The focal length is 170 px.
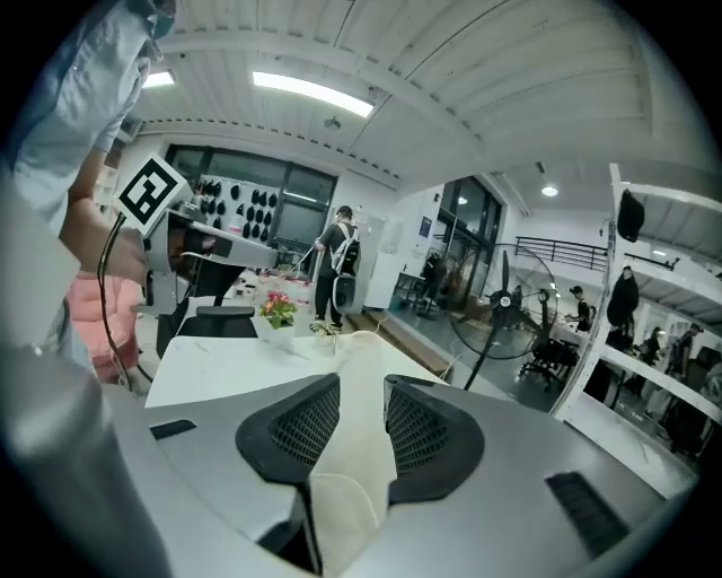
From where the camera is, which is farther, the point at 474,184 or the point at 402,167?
the point at 474,184

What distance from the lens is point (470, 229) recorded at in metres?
4.628

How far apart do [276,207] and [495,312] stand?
3491 mm

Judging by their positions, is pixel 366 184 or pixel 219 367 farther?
pixel 366 184

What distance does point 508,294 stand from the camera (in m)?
0.897

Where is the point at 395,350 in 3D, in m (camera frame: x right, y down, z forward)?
(0.129, 0.223, 0.628)

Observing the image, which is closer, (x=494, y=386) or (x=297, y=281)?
(x=494, y=386)

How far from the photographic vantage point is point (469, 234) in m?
4.545

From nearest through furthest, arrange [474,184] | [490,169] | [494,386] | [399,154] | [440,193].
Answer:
[494,386], [490,169], [399,154], [440,193], [474,184]

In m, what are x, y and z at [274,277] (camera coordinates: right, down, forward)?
(-1.421, -0.248, 2.600)

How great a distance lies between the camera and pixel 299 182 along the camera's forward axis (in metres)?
2.805

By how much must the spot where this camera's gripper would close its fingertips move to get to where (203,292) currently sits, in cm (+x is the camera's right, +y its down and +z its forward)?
(-20.0, -5.2, 6.9)

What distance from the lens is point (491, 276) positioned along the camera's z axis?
3.377 feet

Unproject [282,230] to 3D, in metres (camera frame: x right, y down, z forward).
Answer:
(-1.482, -1.152, 2.924)

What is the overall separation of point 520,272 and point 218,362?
151.2cm

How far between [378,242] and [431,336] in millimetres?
1767

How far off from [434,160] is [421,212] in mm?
1430

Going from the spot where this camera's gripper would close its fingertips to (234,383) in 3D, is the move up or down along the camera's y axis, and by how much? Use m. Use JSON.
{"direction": "down", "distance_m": 0.129}

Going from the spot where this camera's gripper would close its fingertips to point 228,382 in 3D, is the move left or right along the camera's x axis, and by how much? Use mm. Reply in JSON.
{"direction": "left", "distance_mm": 260}

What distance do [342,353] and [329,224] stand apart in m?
2.727

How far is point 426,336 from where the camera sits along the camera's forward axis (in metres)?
2.225

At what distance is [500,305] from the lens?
0.919 meters

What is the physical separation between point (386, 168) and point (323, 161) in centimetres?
115.8

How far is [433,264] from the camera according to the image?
3.788m

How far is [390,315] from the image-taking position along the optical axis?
2.980 m

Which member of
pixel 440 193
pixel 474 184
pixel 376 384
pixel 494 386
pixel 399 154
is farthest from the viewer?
pixel 474 184

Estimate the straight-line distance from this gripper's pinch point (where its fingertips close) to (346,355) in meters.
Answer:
0.431
